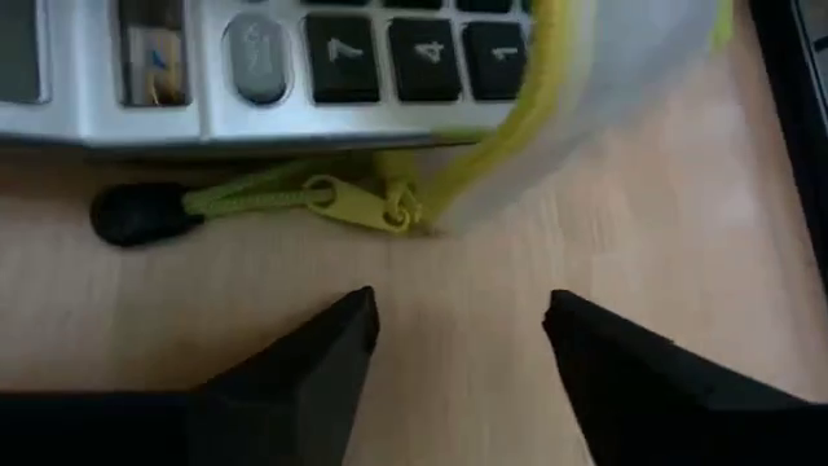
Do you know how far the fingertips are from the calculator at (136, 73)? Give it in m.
0.084 m
